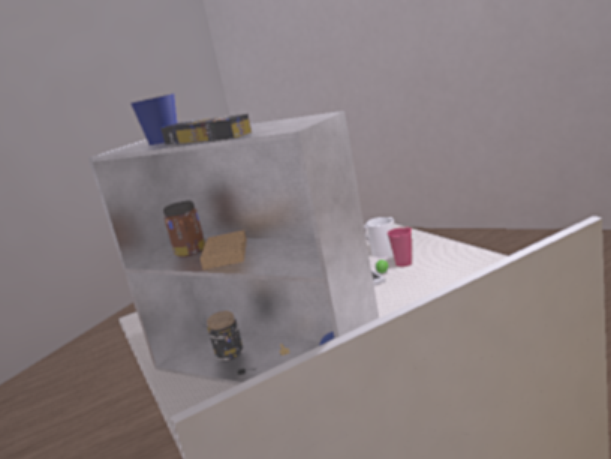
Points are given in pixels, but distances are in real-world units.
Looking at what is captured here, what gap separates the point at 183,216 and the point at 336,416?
514mm

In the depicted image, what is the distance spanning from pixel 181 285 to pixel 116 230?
25.0 cm

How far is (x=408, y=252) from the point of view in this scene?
149.3cm

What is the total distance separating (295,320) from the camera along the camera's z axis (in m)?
1.205

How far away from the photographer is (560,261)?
3.736 feet

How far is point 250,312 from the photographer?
4.149 feet

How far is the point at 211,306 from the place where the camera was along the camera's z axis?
4.340 feet

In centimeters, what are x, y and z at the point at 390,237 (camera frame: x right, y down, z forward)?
(24.2, 2.4, 148.9)

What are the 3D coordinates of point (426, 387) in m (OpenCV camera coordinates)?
(0.232, 0.305, 1.010)

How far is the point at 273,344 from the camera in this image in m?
1.221

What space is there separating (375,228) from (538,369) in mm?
598

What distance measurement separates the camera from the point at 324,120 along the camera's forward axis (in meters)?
0.884

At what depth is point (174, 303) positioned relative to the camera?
1.273 metres

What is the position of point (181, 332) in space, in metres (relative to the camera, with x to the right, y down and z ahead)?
(-0.313, 0.259, 1.296)

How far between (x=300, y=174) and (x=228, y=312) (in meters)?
0.380

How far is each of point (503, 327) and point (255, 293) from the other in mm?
554

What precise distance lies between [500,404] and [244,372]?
55.6 cm

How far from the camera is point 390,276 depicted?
1.468 meters
